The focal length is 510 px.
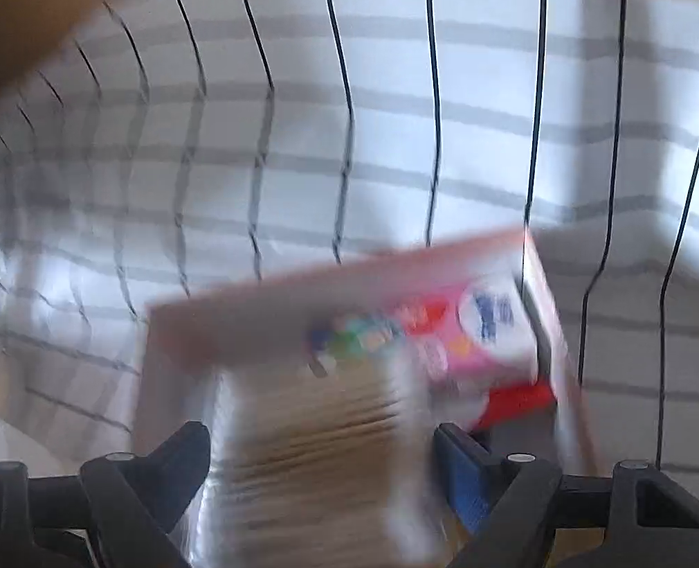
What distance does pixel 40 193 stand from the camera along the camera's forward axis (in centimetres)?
34.0

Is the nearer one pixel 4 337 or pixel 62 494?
pixel 62 494

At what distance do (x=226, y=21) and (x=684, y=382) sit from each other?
29.4 cm

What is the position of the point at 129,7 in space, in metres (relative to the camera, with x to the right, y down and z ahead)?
(-0.119, -0.155, 0.240)

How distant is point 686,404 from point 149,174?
320 millimetres

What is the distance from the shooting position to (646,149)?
0.655ft

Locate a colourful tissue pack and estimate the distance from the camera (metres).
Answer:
(444, 327), 0.237 metres

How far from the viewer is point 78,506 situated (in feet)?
0.232

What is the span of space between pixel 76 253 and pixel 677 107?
359mm

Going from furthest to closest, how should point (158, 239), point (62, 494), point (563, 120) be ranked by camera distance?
point (158, 239)
point (563, 120)
point (62, 494)

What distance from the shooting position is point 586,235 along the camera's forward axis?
224mm

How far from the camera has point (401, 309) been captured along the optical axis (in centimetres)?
24.7

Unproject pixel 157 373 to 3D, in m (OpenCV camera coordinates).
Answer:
(-0.097, 0.045, 0.248)

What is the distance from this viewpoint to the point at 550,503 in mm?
74

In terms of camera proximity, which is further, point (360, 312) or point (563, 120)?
point (360, 312)

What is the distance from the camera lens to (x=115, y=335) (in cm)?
32.5

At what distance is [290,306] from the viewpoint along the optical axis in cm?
24.6

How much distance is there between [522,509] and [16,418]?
0.360 m
